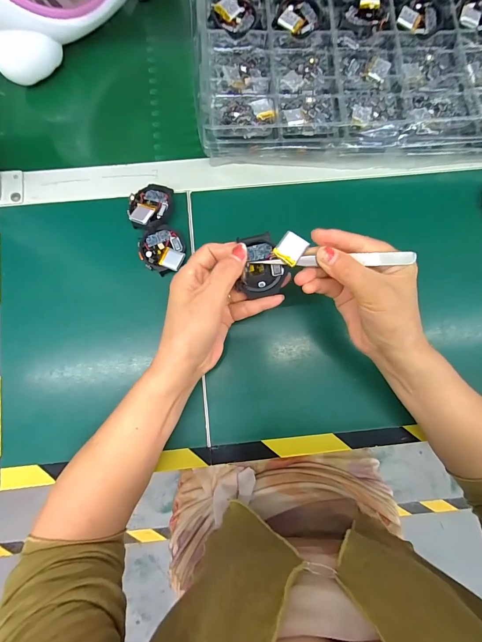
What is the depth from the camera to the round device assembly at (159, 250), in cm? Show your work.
Opposite edges: (162, 225), (162, 276)
Real span across the line of sight ≈ 5.5 cm
Span in pixels = 276 − 225 = 51 px
Focal length ≈ 300 px
Depth = focal length × real span ÷ span in pixels = 300 × 5.5 ÷ 51 = 32.4 cm
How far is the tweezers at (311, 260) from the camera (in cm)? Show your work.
Opposite edges: (252, 263), (416, 257)
Real span across the line of sight ≈ 13.4 cm
Span in pixels = √((416 − 252)² + (263 − 257)²) = 164 px
Depth = focal length × real span ÷ span in pixels = 300 × 13.4 ÷ 164 = 24.5 cm
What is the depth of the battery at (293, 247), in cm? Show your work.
Opposite edges: (300, 236), (282, 262)
Real span across the line of sight ≈ 2.5 cm
Span in pixels = √((300 − 282)² + (262 − 236)²) = 32 px
Depth = focal length × real span ÷ span in pixels = 300 × 2.5 ÷ 32 = 23.4 cm
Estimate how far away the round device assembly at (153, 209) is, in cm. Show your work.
Opposite edges: (128, 206), (172, 206)
Real span across the line of sight ≈ 4.9 cm
Span in pixels = 172 − 128 = 44 px
Depth = focal length × real span ÷ span in pixels = 300 × 4.9 ÷ 44 = 33.4 cm
